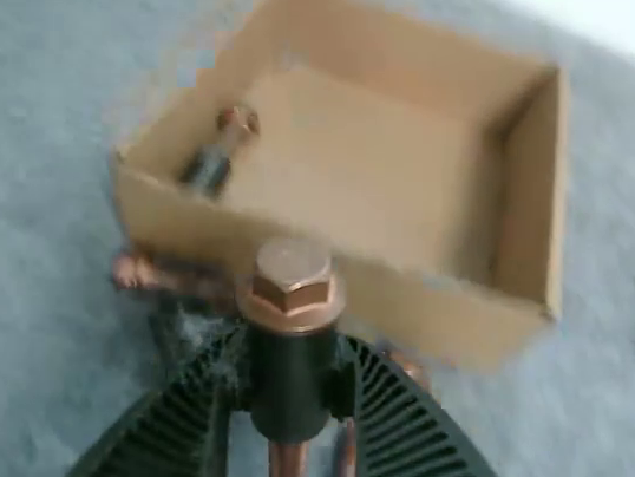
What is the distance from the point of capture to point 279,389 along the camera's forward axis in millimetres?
110

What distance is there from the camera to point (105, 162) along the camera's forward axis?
235 mm

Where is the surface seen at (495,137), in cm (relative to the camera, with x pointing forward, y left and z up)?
(29.4, -9.8, 5.6)

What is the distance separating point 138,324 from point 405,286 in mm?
96

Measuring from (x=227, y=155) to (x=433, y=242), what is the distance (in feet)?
0.329

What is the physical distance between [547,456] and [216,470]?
0.147 m

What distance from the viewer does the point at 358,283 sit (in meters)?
0.181

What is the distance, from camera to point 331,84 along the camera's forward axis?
29.6 centimetres

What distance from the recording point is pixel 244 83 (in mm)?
268

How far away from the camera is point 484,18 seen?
38.0cm

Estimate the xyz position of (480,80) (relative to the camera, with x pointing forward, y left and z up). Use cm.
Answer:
(27.6, -8.5, 8.2)

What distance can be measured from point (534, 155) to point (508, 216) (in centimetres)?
2.9

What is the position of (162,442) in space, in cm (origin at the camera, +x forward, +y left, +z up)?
(8.9, 2.6, -3.4)

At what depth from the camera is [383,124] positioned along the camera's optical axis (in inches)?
11.19

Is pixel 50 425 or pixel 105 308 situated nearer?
pixel 50 425

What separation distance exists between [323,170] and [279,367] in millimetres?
160

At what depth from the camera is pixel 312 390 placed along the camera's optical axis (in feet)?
0.367

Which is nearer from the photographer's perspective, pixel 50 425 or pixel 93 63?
pixel 50 425

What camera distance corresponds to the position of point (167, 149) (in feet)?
0.670

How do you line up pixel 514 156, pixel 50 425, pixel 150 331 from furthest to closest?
pixel 514 156, pixel 150 331, pixel 50 425

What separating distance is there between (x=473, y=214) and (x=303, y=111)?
101mm

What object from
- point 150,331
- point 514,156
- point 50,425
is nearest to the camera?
point 50,425

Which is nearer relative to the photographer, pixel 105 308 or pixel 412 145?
pixel 105 308
